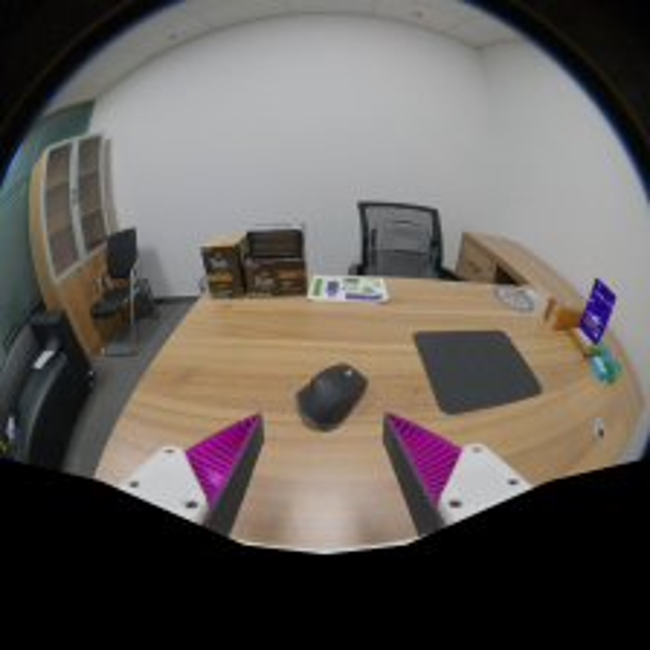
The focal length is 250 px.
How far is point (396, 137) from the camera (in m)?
1.314
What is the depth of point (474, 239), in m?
1.213
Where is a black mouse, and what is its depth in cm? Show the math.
Location: (332, 393)
Opposite edges: (313, 377), (346, 410)
Size in pixels = √((346 - 313)² + (410 - 377)²) = 47 px
Actual size ≈ 6.4 cm
Depth = focal length · actual size / size in pixels = 250 · 6.4 / 47 = 34.0 cm
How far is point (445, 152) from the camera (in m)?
1.322
